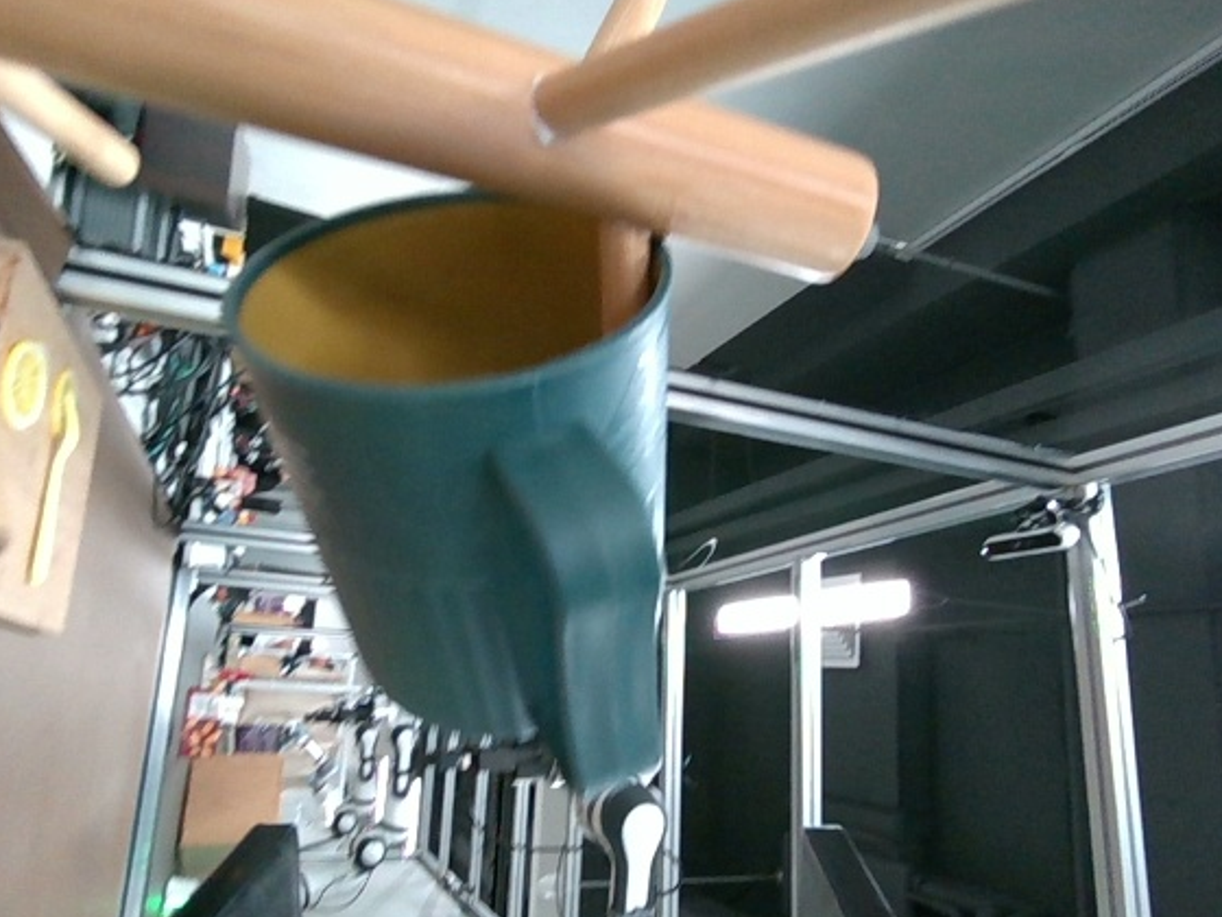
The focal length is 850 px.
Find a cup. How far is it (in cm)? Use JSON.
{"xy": [468, 435], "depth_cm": 14.2}
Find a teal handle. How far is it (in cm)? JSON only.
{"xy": [585, 520], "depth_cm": 14.0}
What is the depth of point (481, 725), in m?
0.185
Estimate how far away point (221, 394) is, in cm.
166.7
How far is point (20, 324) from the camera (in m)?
0.576
